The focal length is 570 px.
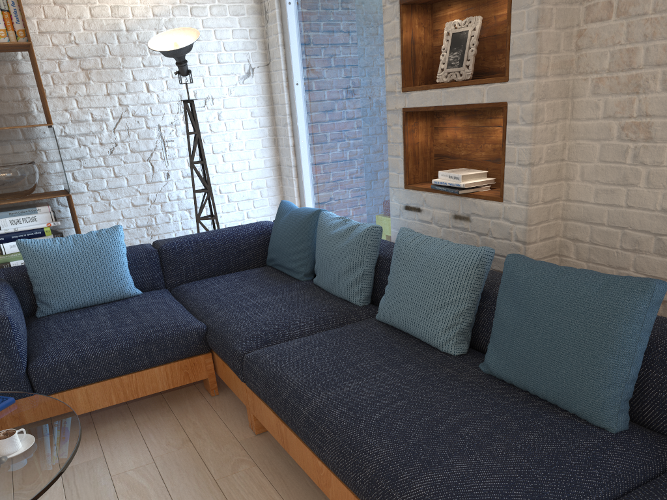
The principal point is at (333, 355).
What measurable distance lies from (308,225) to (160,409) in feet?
4.11

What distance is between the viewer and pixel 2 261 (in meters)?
3.50

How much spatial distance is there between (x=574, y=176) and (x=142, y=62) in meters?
3.04

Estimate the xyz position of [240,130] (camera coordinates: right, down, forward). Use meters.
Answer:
(-0.70, -1.70, 4.27)

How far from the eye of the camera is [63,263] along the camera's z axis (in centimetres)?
293

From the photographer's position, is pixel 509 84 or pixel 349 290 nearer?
pixel 509 84

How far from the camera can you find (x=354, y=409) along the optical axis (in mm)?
1796

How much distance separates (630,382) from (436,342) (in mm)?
728

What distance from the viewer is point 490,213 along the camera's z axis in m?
2.37

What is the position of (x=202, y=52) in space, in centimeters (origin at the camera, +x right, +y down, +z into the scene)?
(-92, -213, 398)

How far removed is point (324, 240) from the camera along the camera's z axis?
2.90m

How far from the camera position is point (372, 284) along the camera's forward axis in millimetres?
2722

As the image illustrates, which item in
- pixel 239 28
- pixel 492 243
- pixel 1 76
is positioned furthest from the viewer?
pixel 239 28

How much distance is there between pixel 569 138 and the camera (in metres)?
2.15

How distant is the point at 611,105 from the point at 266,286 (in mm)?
1836

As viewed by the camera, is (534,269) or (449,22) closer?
(534,269)

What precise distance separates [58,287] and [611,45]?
2.67 metres

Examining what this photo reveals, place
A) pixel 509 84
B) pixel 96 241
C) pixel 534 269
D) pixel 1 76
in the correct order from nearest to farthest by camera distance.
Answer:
pixel 534 269 → pixel 509 84 → pixel 96 241 → pixel 1 76

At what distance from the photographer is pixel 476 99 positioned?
2272mm

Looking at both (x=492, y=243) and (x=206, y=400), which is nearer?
(x=492, y=243)

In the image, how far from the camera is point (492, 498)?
136 cm

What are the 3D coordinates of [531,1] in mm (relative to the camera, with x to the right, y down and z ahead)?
(675, -1210, 1939)

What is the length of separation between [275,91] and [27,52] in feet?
5.35
